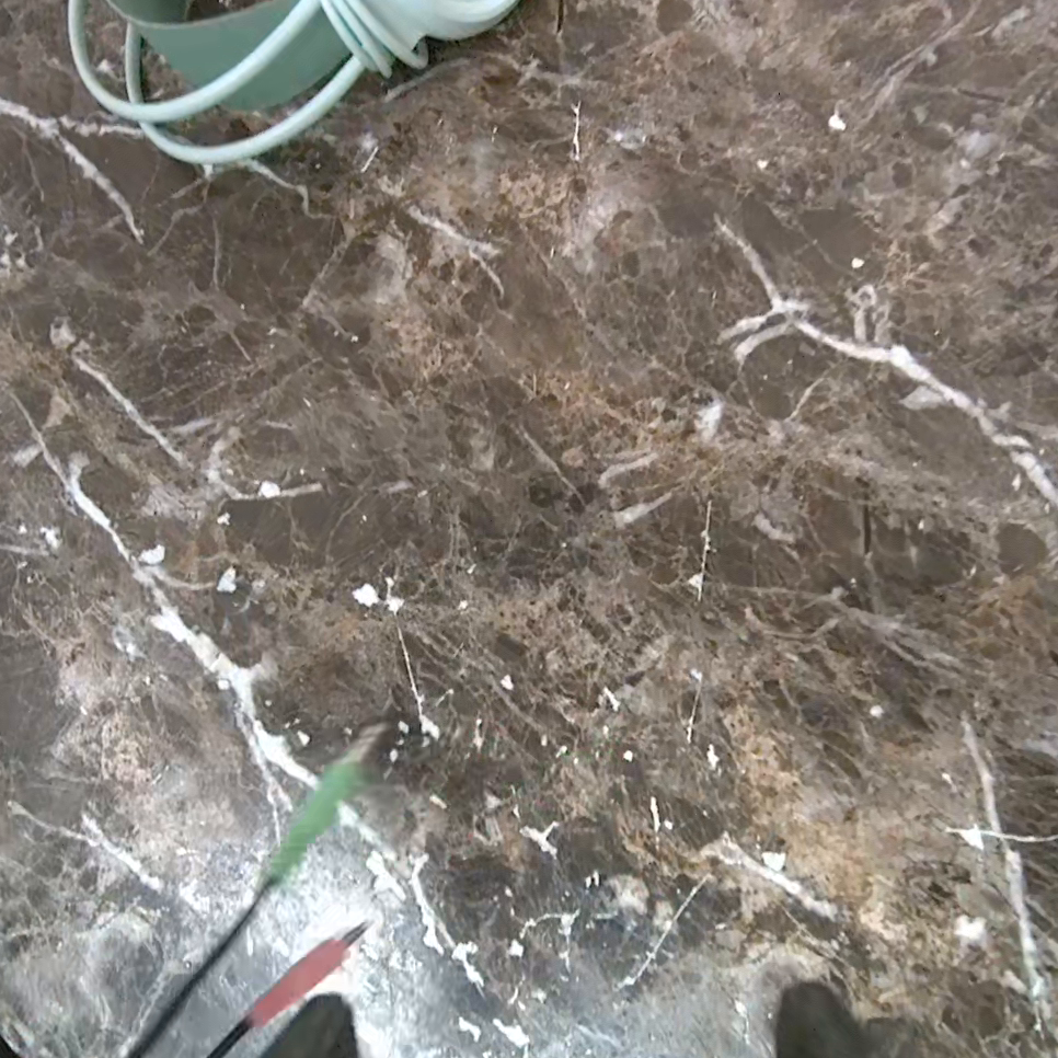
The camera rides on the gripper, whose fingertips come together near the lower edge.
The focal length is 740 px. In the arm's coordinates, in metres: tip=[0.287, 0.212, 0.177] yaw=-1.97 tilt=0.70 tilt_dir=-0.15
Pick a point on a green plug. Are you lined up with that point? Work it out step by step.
Green plug: pixel (321, 805)
Spot straight below the gripper: (661, 865)
Gap right in the image ≈ -0.129 m
Gap up in the image ≈ 0.018 m
Image right, in the arm's axes = (cos(yaw), sin(yaw)) = (cos(-1.97), sin(-1.97)) = (-0.389, -0.921)
Image up, in the arm's axes = (-sin(yaw), cos(yaw)) = (0.921, -0.389)
Move = gap right × image right + gap up × image up = -0.129 × (-0.389, -0.921) + 0.018 × (0.921, -0.389) = (0.067, 0.112) m
New position = tip + move = (0.287, 0.212) + (0.067, 0.112) = (0.354, 0.324) m
Distance to move = √(0.067² + 0.112²) = 0.131 m
Lined up (within 0.02 m)? 0.131 ≥ 0.02, so no
